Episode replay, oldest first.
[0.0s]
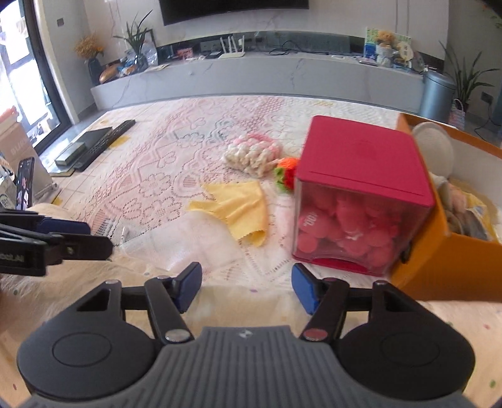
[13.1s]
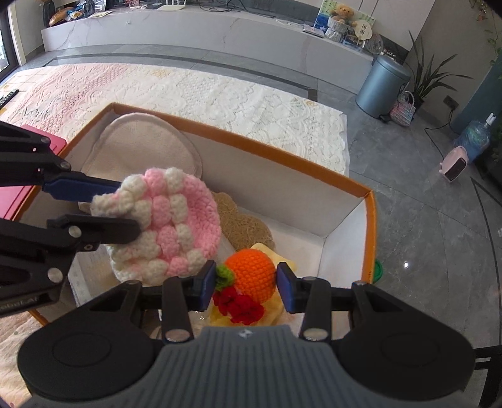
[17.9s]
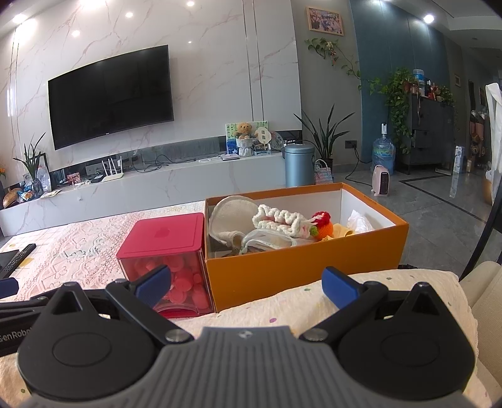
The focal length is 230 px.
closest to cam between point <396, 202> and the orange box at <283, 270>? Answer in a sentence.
Of the orange box at <283, 270> and point <396, 202>, the one nearer the lens is the orange box at <283, 270>.
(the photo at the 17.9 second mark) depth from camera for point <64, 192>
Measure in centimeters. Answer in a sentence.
The camera's distance to point <64, 192> comes out to 161.5 centimeters.
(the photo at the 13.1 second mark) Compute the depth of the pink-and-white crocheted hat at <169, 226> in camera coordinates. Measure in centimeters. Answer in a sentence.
The pink-and-white crocheted hat at <169, 226> is at a depth of 15.4 centimeters.
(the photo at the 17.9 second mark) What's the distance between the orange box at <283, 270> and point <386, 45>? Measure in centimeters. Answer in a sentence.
The orange box at <283, 270> and point <386, 45> are 306.5 centimeters apart.
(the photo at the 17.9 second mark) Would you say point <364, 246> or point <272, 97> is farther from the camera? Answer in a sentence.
Of point <364, 246> and point <272, 97>, the camera is farther from point <272, 97>.
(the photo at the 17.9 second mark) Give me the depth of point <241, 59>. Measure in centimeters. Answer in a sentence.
The depth at point <241, 59> is 177.1 centimeters.
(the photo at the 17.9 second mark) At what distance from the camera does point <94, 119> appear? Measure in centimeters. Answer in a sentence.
From where the picture was taken, point <94, 119> is about 160.2 centimeters away.
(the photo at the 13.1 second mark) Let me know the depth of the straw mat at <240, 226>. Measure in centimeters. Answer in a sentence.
The distance between the lens and the straw mat at <240, 226> is 23.7 centimeters.
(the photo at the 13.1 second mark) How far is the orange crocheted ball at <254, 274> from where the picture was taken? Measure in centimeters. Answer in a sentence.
Relative to the camera, the orange crocheted ball at <254, 274> sits at a depth of 13.3 centimeters.
